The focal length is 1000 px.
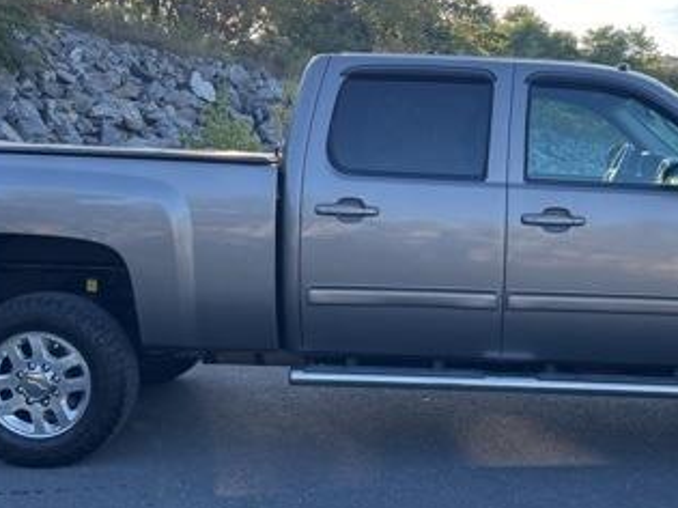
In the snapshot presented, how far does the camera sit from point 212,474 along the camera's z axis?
499 centimetres

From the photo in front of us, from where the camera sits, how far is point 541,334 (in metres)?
4.94

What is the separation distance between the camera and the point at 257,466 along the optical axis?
5114 millimetres

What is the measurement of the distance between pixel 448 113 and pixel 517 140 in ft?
1.29

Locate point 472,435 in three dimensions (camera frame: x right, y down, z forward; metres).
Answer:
(0.75, 1.01, 5.53)

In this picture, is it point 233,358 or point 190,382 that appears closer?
point 233,358

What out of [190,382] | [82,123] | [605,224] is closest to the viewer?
[605,224]

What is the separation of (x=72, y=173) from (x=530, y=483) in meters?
2.70

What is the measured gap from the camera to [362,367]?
5.20m

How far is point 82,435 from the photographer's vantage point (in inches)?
200

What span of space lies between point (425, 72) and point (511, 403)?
7.36 ft

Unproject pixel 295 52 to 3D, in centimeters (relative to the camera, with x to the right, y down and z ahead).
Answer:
(-136, -651, 3245)

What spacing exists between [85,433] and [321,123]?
6.36 feet

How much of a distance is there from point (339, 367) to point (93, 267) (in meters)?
1.38

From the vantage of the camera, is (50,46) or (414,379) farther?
(50,46)

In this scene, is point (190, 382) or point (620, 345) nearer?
point (620, 345)

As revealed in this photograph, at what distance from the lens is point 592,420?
582cm

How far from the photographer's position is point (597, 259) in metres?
4.80

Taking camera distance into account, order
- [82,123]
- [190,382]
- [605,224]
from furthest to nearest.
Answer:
[82,123] > [190,382] > [605,224]

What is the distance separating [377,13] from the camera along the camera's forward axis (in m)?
36.3

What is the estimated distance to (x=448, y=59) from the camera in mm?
5169

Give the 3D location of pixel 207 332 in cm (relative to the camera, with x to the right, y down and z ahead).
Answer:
(-65, 39, 509)

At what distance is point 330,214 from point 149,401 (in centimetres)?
214
